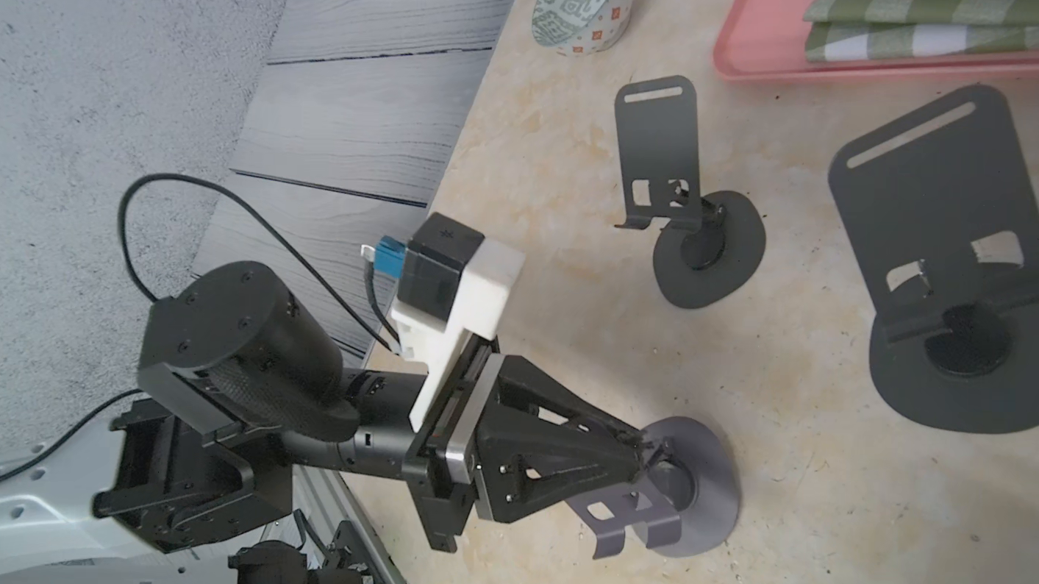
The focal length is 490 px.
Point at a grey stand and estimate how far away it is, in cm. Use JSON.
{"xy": [709, 248], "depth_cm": 35.3}
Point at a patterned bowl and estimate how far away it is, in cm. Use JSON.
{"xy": [581, 12], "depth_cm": 46.1}
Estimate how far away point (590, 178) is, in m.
0.463
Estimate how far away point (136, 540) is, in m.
0.253
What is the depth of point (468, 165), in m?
0.619
